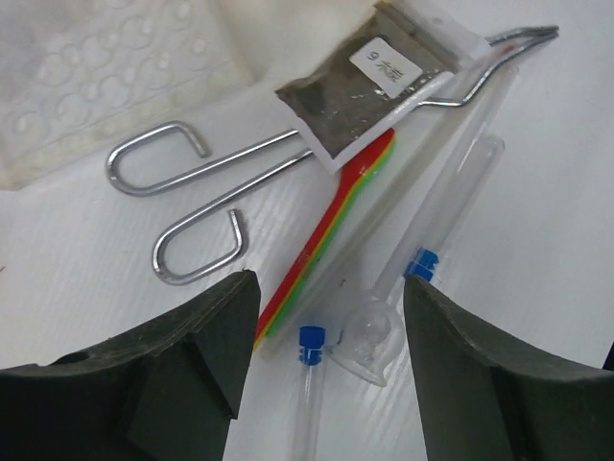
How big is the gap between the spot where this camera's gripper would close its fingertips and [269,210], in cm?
7.3

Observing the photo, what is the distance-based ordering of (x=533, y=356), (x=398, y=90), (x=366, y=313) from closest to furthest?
(x=533, y=356)
(x=398, y=90)
(x=366, y=313)

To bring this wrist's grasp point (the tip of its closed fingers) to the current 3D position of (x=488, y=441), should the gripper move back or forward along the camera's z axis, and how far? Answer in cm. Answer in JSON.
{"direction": "back", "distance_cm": 8.9}

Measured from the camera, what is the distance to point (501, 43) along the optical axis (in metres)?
0.207

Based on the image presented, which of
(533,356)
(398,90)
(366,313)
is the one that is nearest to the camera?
(533,356)

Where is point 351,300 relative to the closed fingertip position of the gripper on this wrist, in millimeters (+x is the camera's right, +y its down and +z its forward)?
(15, 17, 59)

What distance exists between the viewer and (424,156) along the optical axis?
8.18 inches

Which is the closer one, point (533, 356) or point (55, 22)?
point (533, 356)

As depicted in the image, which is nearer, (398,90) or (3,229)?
(398,90)

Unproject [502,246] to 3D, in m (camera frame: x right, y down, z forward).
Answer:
(0.100, 0.008, 0.205)

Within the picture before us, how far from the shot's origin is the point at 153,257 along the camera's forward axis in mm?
211

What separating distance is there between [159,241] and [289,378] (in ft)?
0.307

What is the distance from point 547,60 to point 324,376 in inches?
7.85

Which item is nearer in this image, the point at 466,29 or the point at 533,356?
the point at 533,356

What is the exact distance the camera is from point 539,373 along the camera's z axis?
0.059 meters

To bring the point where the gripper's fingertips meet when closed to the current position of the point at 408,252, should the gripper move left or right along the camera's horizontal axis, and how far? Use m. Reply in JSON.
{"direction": "right", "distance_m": 0.043}

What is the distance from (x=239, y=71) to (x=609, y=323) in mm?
231

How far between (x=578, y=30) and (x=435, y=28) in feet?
0.265

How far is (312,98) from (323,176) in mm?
38

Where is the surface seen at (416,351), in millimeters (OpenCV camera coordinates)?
(32, 35, 119)

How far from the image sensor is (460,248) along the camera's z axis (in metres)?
0.206

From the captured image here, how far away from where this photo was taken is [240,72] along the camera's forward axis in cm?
21.2

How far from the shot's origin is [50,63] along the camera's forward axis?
8.48 inches

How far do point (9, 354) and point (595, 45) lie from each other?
337 millimetres

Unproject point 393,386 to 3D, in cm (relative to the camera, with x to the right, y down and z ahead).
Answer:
(4.4, 7.9, 20.7)

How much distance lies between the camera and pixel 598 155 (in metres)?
0.204

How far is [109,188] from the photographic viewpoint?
0.214 m
